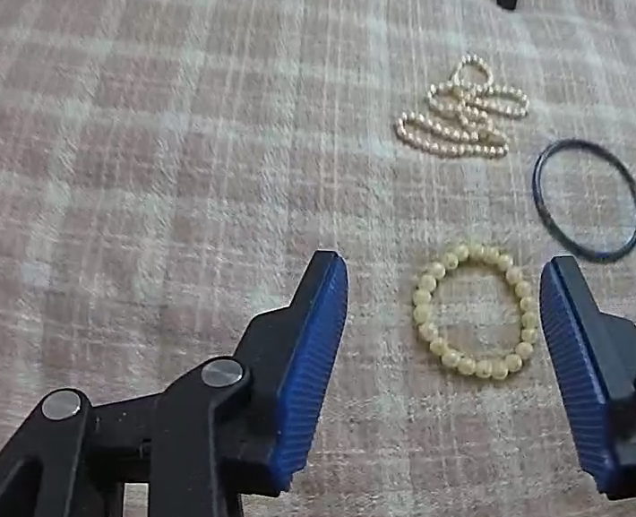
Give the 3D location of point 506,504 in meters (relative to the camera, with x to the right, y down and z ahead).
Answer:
(0.070, 0.106, 0.205)

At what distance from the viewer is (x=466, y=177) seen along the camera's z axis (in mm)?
257

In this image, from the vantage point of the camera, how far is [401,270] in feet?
0.776

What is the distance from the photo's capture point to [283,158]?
0.245 meters

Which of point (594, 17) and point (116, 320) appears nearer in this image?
point (116, 320)

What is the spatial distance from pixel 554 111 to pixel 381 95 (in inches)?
4.06

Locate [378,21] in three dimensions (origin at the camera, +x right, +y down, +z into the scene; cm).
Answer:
(3.1, -13.1, 28.4)

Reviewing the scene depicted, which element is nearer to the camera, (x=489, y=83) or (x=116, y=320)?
(x=116, y=320)

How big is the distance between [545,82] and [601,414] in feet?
0.878

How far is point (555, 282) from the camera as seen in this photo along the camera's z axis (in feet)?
0.327

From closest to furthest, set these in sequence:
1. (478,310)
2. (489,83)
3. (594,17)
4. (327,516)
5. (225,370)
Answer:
1. (225,370)
2. (327,516)
3. (478,310)
4. (489,83)
5. (594,17)

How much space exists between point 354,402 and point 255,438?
0.142 metres

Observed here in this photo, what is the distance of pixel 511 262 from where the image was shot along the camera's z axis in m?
0.241

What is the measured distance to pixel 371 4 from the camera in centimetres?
28.8

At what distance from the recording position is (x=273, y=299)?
0.733 feet

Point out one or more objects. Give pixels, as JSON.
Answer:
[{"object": "cream bead bracelet", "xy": [476, 323]}]

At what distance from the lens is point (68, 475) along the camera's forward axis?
0.068 meters

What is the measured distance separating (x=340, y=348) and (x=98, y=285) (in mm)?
100
